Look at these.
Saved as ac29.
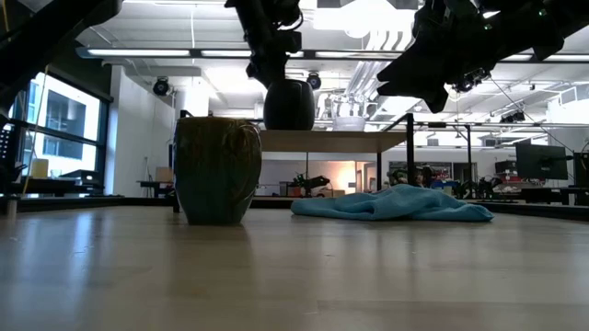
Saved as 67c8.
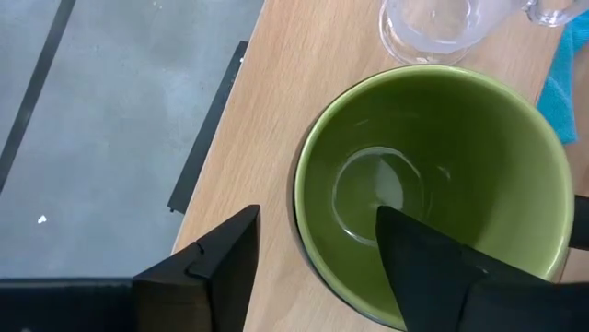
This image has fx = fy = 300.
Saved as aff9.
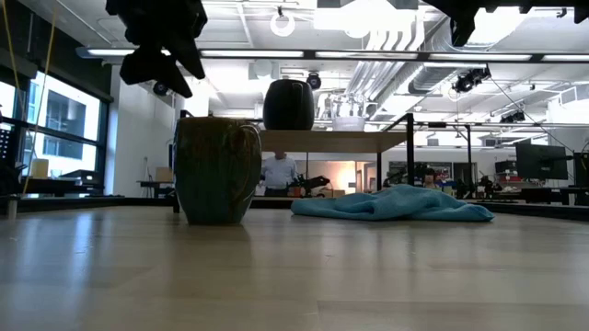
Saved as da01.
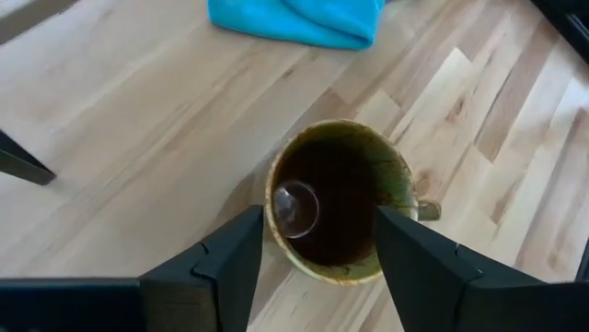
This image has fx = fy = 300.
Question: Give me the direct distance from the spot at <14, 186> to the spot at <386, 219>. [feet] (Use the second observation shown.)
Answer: 5.6ft

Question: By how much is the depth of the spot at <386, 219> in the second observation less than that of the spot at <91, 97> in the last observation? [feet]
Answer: 0.5ft

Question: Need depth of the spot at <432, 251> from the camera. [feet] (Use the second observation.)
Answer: 0.2ft

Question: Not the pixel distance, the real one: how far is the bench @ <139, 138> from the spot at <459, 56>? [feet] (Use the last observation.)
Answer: 1.3ft

